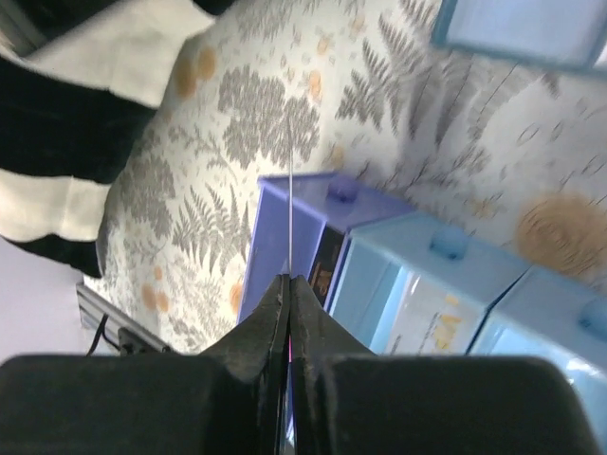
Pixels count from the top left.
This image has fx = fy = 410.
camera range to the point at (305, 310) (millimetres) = 105
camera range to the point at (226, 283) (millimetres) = 433
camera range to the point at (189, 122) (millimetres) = 433
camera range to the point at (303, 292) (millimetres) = 121
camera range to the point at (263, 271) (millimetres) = 294
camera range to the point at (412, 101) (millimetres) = 262
